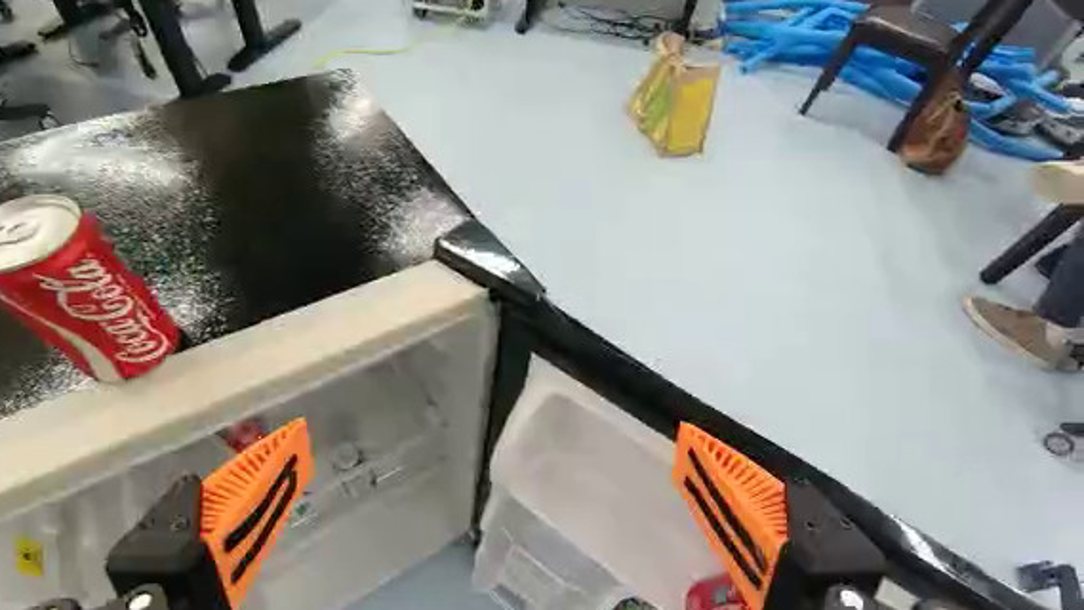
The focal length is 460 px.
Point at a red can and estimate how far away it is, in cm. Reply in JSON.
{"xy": [71, 288], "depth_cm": 24.4}
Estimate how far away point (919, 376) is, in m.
1.354
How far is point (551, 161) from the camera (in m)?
1.895
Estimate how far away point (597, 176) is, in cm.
185.2
